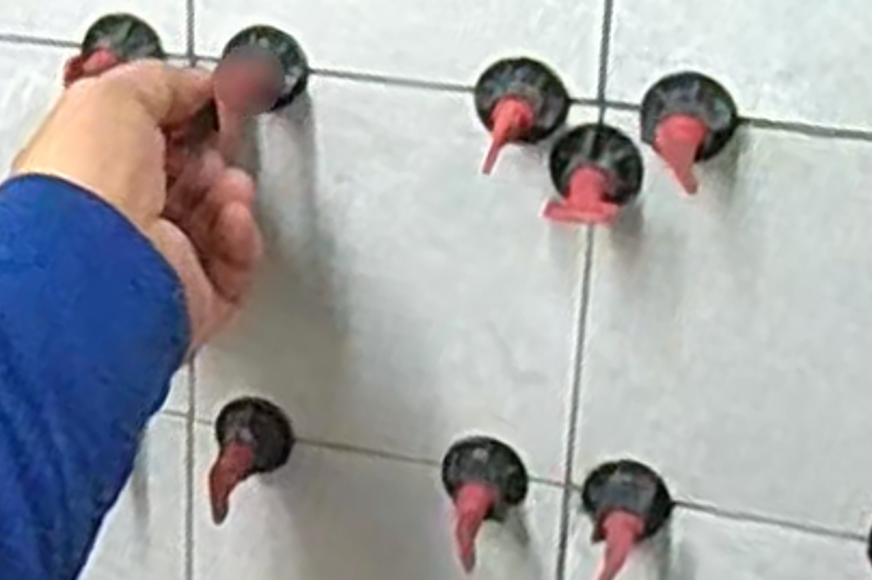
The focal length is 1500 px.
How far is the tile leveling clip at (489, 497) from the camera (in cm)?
54.9
